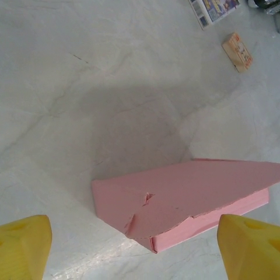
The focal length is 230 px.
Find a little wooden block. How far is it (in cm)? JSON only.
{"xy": [237, 51], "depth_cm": 36.3}
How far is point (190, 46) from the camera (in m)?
0.328
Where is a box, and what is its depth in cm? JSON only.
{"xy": [193, 195], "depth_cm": 15.5}
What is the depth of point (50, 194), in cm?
22.2
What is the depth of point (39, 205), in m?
0.217
